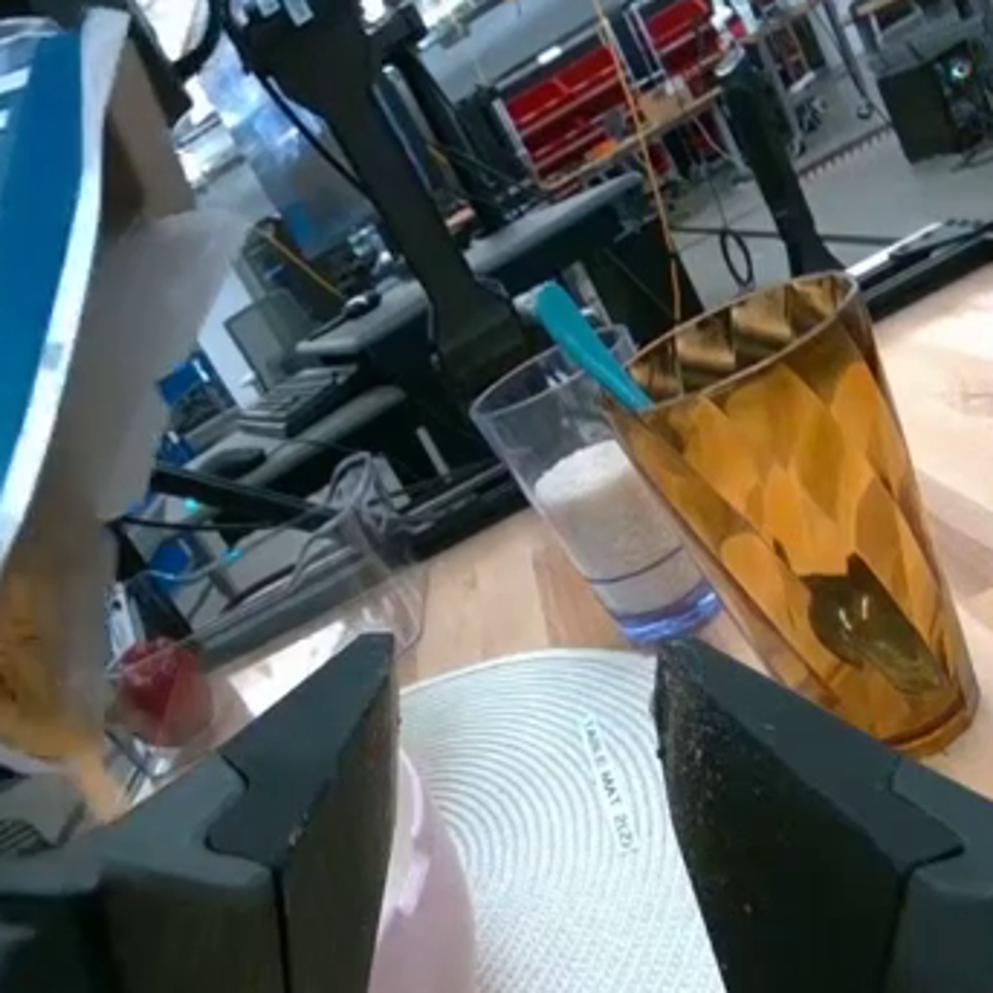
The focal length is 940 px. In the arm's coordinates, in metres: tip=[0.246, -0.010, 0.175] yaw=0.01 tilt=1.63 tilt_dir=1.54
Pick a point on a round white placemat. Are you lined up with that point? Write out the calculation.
Round white placemat: at (548, 759)
Where the gripper would land if lowered vertically: below the image
Offset right in the image ~ -0.058 m
Offset up in the image ~ 0.290 m
Image right, in the arm's axes = (cos(yaw), sin(yaw)) = (cos(0.01), sin(0.01)) = (1.000, 0.010)
Image up, in the arm's axes = (-sin(yaw), cos(yaw)) = (-0.010, 1.000)
Move = offset right * image right + offset up * image up = -0.058 * (1.000, 0.010) + 0.290 * (-0.010, 1.000) = (-0.061, 0.289) m
Target = tip + move = (0.246, -0.010) + (-0.061, 0.289) = (0.185, 0.279) m
Length of the move = sqrt((-0.061)**2 + 0.289**2) = 0.295 m
Lined up (within 0.02 m)? 0.295 >= 0.02, so no
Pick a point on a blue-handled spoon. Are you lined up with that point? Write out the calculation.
Blue-handled spoon: at (580, 357)
Where the gripper would land if lowered vertically: below the image
Offset right in the image ~ 0.035 m
Offset up in the image ~ 0.226 m
Image right, in the arm's axes = (cos(yaw), sin(yaw)) = (cos(0.01), sin(0.01)) = (1.000, 0.010)
Image up, in the arm's axes = (-sin(yaw), cos(yaw)) = (-0.010, 1.000)
Move = offset right * image right + offset up * image up = 0.035 * (1.000, 0.010) + 0.226 * (-0.010, 1.000) = (0.033, 0.226) m
Target = tip + move = (0.246, -0.010) + (0.033, 0.226) = (0.279, 0.216) m
Length of the move = sqrt(0.033**2 + 0.226**2) = 0.228 m
Lined up (within 0.02 m)? 0.228 >= 0.02, so no
